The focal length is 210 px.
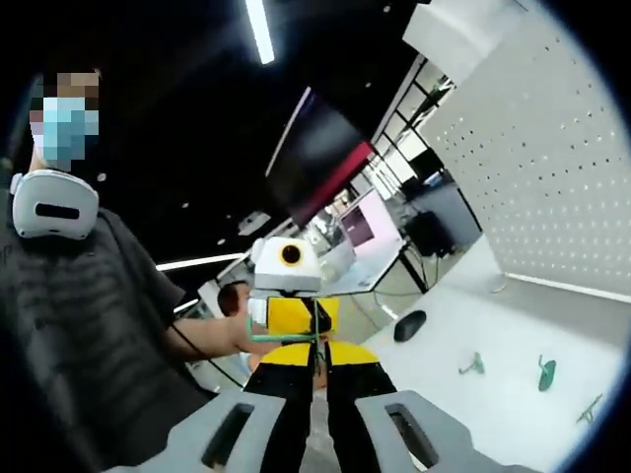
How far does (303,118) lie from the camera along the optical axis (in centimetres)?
66.2

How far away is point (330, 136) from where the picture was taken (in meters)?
0.635

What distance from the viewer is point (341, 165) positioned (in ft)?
2.218

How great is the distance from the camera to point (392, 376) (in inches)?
13.74

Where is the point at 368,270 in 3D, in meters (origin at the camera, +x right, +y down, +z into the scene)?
(0.184, 0.099, 0.768)

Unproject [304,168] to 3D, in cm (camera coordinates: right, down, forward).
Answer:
(-6.1, -30.4, 80.4)

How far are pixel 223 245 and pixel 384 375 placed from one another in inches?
221.81

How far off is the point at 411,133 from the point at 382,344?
4.808 meters

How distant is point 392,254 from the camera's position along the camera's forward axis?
2.336 ft

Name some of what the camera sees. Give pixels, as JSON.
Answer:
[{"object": "thin green hook", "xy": [286, 337]}]

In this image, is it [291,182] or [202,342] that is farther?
[291,182]

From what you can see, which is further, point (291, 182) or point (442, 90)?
point (442, 90)

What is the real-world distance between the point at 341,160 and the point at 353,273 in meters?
0.462

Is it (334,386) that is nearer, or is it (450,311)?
(334,386)

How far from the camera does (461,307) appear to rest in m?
0.378

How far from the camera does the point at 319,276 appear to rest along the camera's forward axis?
24.2 cm

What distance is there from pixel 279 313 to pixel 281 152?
84.8cm

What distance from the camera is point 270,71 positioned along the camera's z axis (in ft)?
5.227
